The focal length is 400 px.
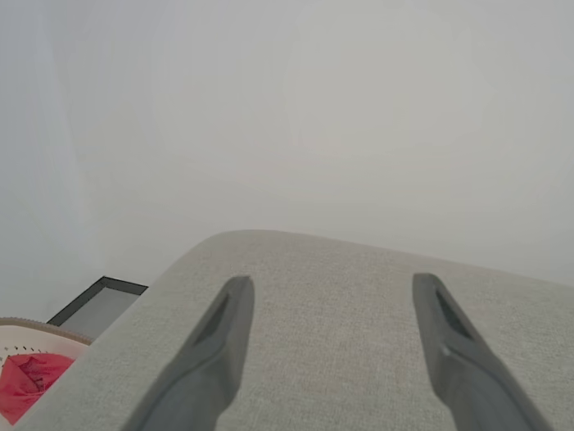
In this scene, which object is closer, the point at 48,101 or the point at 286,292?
the point at 286,292

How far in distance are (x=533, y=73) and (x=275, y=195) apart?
429 millimetres

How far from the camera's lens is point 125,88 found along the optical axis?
702 mm

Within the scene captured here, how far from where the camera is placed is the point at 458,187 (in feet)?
1.924

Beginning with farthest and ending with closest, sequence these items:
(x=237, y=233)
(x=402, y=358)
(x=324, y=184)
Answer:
1. (x=324, y=184)
2. (x=237, y=233)
3. (x=402, y=358)

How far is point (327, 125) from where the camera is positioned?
2.001 ft

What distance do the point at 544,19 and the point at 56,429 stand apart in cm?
63.0

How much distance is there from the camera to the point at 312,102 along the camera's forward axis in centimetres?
60.0

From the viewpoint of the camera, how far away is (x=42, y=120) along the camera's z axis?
2.413 feet

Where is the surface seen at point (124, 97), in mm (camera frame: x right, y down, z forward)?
(-270, -198, 710)

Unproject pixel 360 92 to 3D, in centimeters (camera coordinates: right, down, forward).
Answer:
(10.5, -17.6, 57.0)

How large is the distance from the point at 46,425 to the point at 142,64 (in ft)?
1.772

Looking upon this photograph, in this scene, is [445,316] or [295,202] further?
[295,202]

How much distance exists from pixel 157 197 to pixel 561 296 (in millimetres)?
680

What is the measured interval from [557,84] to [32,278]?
0.899 m

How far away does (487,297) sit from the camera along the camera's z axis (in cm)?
38.4

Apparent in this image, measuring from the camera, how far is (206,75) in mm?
641

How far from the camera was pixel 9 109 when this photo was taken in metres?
0.675

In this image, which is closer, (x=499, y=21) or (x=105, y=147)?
(x=499, y=21)

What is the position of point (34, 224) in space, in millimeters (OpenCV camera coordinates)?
(-443, 17, 758)

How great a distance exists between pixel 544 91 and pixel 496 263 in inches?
11.06

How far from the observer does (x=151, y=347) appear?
0.352 metres

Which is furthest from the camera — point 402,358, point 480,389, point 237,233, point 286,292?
point 237,233
